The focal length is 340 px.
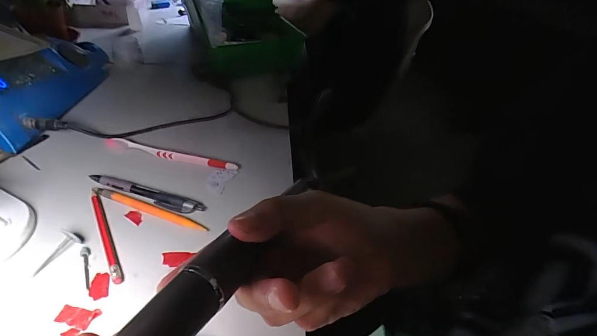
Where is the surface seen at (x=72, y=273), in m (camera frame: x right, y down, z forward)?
(-0.198, 0.092, 0.299)

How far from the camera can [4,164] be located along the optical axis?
40.7 centimetres

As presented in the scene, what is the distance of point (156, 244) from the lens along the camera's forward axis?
0.326 meters

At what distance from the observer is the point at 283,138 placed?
1.545 feet

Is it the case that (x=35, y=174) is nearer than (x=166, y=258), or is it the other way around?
(x=166, y=258)

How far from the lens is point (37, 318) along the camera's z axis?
10.54 inches

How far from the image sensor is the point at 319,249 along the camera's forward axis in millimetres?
216

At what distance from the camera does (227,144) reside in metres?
0.459

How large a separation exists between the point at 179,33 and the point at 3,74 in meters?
0.499

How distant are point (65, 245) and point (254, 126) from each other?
0.269 meters

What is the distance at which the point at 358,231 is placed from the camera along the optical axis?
8.56 inches

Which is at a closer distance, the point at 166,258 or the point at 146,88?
the point at 166,258

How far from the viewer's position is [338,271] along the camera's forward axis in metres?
0.172

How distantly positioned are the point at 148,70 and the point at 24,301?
1.569 ft

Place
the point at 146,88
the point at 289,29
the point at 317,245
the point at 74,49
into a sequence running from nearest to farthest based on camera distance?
1. the point at 317,245
2. the point at 74,49
3. the point at 146,88
4. the point at 289,29

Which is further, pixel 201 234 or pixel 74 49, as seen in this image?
pixel 74 49

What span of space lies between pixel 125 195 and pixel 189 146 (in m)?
0.105

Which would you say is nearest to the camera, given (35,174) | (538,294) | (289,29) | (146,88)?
(538,294)

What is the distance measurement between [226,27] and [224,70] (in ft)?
0.439

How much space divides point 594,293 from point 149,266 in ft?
1.208

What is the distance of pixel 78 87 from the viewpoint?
0.529 meters

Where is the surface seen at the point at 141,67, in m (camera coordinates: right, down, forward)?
(-0.300, -0.191, 0.651)

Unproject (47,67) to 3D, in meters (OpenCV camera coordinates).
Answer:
(-0.361, -0.144, 0.490)
